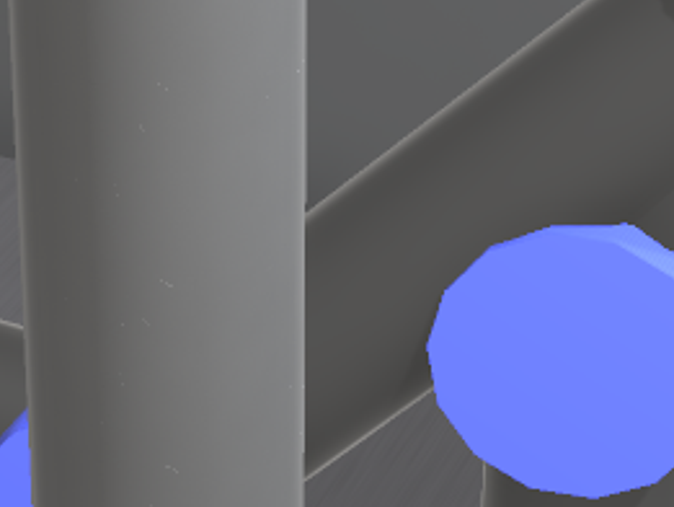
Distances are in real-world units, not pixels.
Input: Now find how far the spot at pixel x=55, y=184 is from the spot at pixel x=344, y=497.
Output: 21.5 inches
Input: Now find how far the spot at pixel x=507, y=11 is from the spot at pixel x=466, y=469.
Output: 9.2 inches
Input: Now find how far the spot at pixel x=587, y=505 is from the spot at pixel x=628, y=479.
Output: 1.1 inches
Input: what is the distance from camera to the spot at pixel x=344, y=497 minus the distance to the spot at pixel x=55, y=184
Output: 20.9 inches
